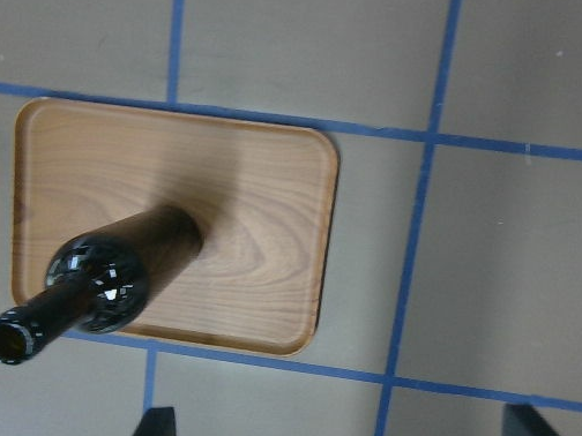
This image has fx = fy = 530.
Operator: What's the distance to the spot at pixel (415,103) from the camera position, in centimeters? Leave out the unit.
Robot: 48.3
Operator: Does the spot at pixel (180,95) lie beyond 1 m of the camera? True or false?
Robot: false
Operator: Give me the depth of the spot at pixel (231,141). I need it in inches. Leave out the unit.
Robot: 19.9
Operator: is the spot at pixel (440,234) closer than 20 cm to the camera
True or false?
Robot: false
